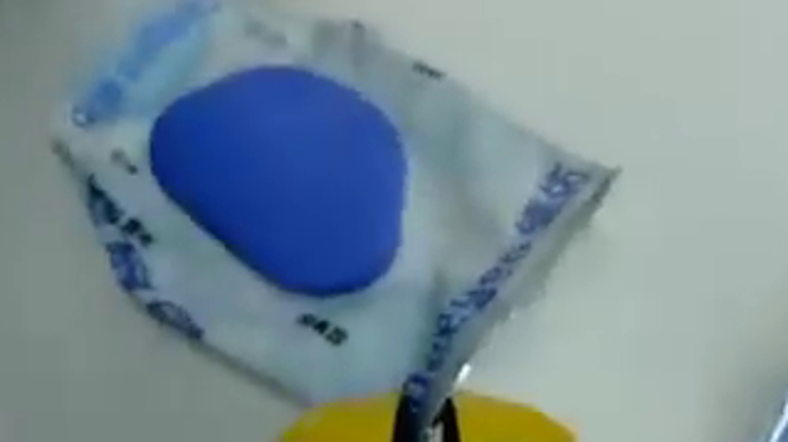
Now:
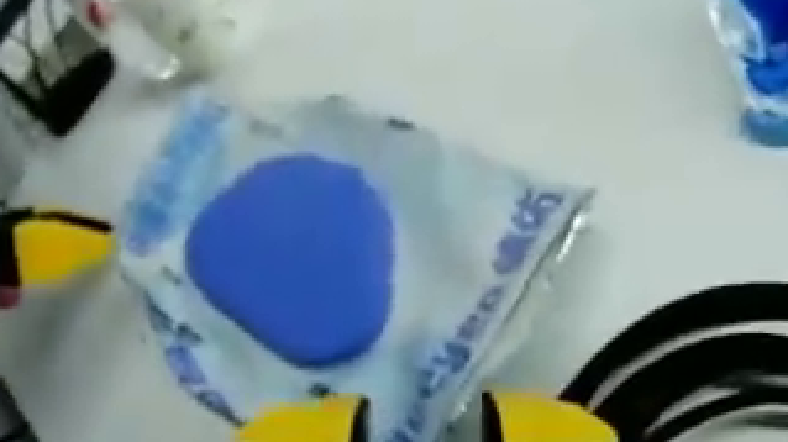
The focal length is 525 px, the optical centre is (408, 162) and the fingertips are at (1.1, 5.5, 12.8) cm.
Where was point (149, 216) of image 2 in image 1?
[106, 90]
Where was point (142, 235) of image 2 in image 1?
[91, 109]
